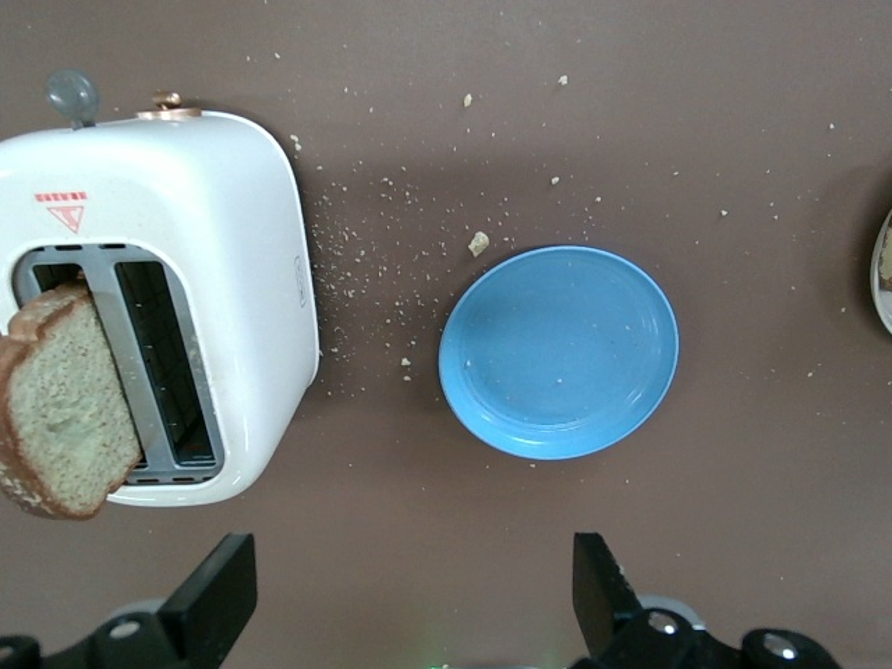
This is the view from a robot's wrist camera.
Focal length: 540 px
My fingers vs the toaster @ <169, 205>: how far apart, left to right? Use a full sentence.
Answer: The side offset from the fingertips to the toaster @ <169, 205> works out to 12.4 centimetres to the left.
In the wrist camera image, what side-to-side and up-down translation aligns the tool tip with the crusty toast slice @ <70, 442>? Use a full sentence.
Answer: The horizontal and vertical correction to target the crusty toast slice @ <70, 442> is 17.9 centimetres to the left and 0.3 centimetres up.
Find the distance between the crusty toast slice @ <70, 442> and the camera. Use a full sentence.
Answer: Measured from the camera, the crusty toast slice @ <70, 442> is 26.6 centimetres away.
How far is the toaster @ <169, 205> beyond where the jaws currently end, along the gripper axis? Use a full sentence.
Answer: The approach depth from the fingertips to the toaster @ <169, 205> is about 10.1 centimetres.
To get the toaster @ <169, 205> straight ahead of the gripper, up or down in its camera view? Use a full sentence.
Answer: From the wrist cam's viewpoint, getting the tool on the toaster @ <169, 205> means going up.
